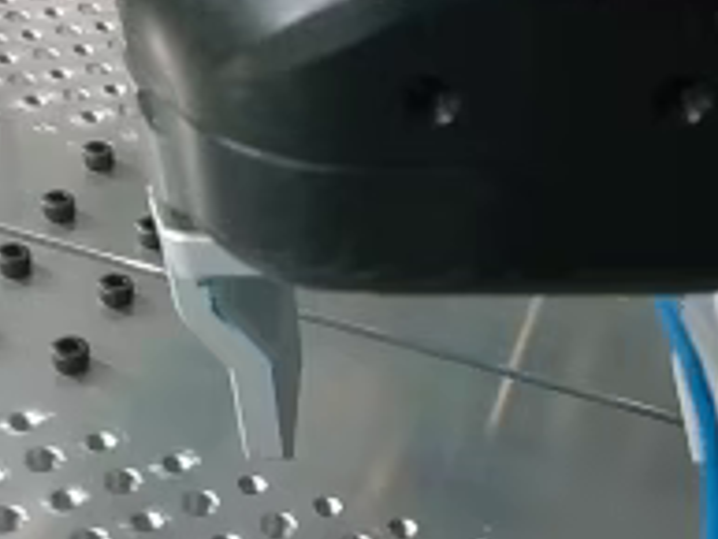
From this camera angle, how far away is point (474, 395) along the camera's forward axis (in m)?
0.325

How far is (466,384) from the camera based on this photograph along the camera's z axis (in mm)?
329

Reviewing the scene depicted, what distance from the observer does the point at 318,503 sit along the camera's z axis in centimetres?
28.6

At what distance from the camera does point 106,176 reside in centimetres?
37.6

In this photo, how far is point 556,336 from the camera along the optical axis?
0.353 meters

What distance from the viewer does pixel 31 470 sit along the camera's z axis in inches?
10.96

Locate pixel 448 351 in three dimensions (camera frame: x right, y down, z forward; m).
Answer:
(0.027, 0.025, 0.339)

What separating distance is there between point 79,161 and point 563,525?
0.650 feet

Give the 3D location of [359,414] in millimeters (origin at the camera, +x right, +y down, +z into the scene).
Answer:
(0, 40, 311)

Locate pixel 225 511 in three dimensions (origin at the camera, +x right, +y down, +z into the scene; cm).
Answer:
(-3.3, 6.0, 27.7)

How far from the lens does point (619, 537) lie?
292mm

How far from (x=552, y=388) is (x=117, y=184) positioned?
0.155m

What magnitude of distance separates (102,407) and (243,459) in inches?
1.57

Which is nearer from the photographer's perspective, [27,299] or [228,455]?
[228,455]

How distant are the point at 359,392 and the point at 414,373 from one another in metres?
0.020

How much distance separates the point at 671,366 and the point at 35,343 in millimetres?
190

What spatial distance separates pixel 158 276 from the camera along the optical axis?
13.51 inches

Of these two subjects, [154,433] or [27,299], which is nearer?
[154,433]

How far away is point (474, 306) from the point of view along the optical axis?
1.170 ft
